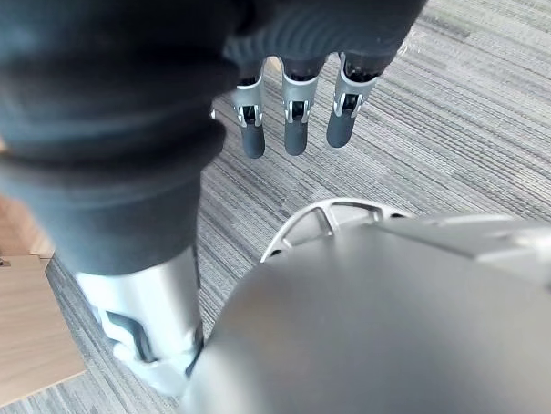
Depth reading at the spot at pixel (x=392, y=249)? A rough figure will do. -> Roughly 118 mm from the viewpoint.
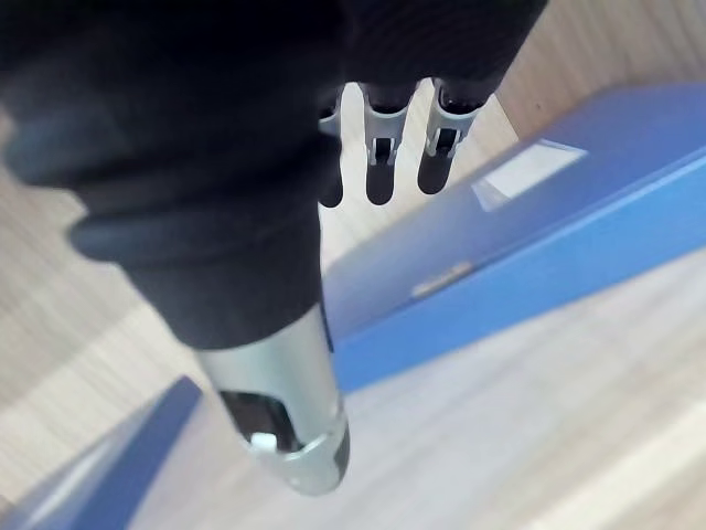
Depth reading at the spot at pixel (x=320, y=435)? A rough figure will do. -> Roughly 71 mm from the viewpoint.
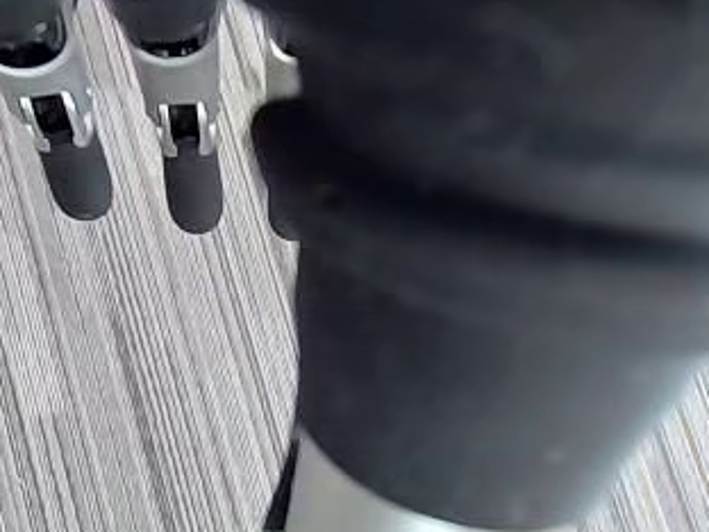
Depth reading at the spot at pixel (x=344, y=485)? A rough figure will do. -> Roughly 61 mm from the viewpoint.
